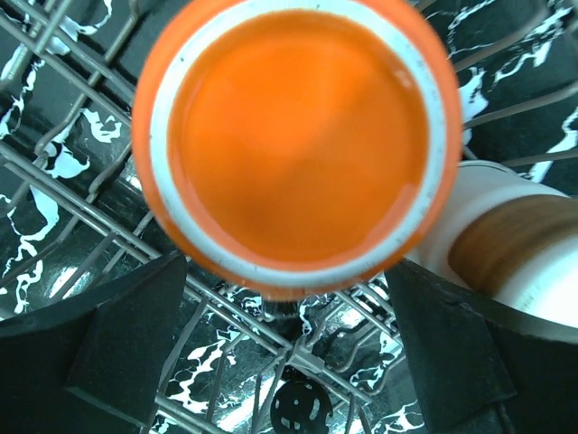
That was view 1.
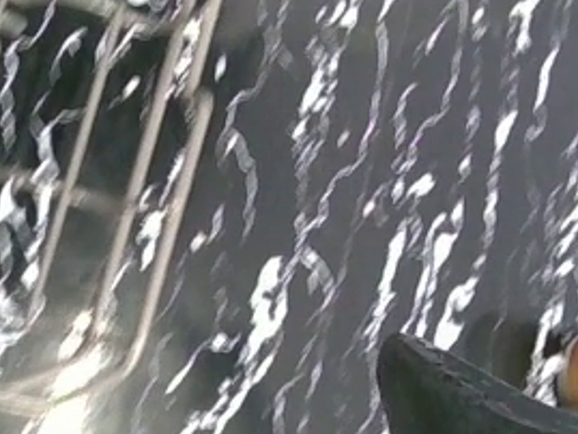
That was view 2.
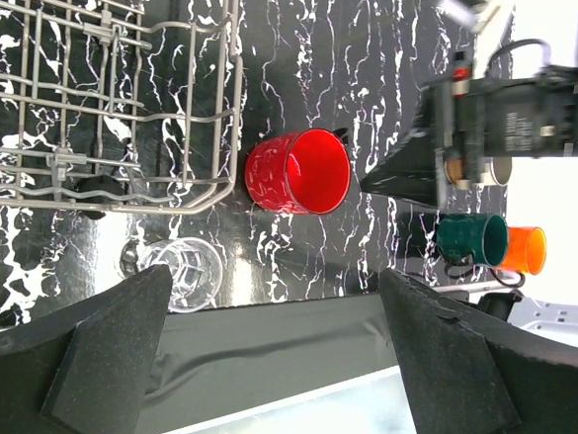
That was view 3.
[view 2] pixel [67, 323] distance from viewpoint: 397 mm
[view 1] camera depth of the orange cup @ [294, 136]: 84 mm
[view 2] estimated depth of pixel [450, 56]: 597 mm
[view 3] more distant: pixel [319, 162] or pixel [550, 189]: Pixel [550, 189]
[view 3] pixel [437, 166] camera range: 293 mm
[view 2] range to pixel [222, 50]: 459 mm
